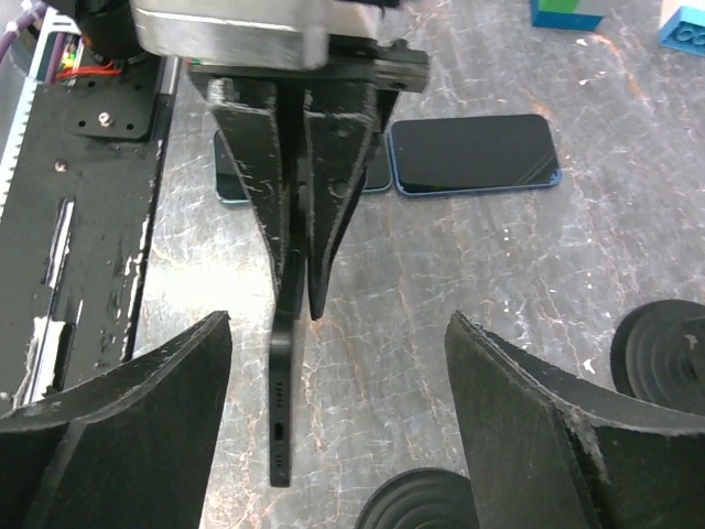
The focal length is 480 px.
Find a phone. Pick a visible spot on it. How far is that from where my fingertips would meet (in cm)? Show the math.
Where the fingertips would meet: pixel (338, 320), depth: about 15.0 cm
Phone: pixel (487, 153), depth: about 41.6 cm
Ahead = object depth - fingertip depth = 41.6 - 15.0 = 26.6 cm
Right of the fingertips: about 12.7 cm
Down from the fingertips: about -11.5 cm
Distance = sqrt(ahead^2 + right^2 + down^2) = sqrt(26.6^2 + 12.7^2 + (-11.5)^2) = 31.6 cm
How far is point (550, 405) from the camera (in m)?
0.077
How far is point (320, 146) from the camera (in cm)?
16.5
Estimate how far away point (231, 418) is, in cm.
34.6
